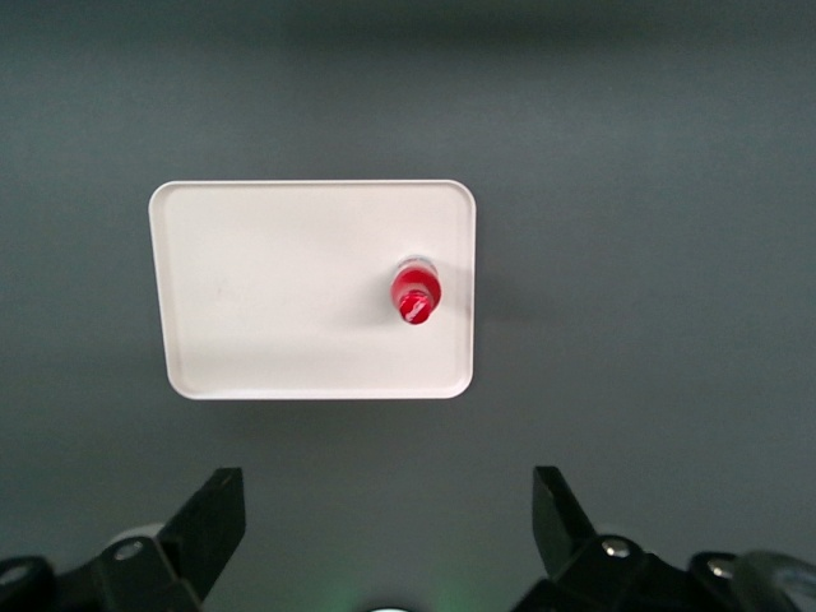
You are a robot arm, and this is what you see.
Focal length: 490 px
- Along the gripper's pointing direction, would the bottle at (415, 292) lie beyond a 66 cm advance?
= No.
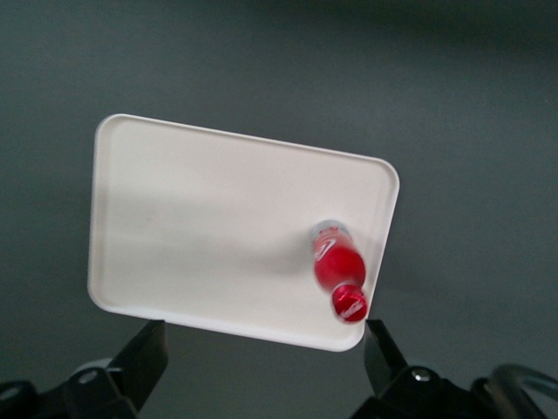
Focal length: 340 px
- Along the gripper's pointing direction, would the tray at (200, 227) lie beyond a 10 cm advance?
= Yes.
